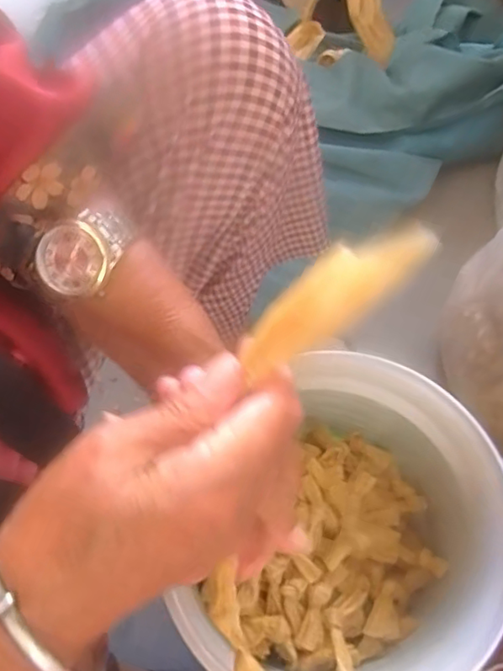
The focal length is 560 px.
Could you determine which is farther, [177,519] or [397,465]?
[397,465]

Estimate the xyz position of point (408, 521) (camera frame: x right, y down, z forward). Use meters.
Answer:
(0.167, 0.198, 0.591)

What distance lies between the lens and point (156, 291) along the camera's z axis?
0.935 feet

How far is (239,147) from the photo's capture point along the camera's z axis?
0.327 metres

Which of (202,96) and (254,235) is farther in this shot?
(254,235)

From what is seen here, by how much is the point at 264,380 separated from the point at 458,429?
30.3 cm

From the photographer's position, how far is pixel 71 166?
0.273 metres

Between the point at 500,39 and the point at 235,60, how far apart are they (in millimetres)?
686

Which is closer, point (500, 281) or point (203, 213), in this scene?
point (203, 213)

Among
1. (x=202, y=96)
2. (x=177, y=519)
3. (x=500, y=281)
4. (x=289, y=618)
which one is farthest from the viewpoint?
(x=500, y=281)

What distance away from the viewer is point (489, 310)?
0.565m

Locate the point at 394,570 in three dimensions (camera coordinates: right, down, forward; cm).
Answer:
(14.4, 23.5, 55.4)

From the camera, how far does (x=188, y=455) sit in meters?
0.179

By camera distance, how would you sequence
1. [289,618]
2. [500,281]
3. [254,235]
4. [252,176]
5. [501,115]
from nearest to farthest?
[252,176] < [254,235] < [289,618] < [500,281] < [501,115]

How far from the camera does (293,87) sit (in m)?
0.328

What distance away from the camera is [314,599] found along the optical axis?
1.548ft

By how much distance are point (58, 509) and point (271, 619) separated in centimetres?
36.0

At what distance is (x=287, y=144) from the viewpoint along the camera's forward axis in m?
0.350

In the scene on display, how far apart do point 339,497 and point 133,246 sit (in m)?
0.325

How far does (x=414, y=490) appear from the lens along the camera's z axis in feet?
1.840

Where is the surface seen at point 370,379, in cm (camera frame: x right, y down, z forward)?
(10.2, 3.8, 48.0)

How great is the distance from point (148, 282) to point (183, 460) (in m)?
0.130

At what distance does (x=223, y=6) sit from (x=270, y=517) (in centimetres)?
27.7
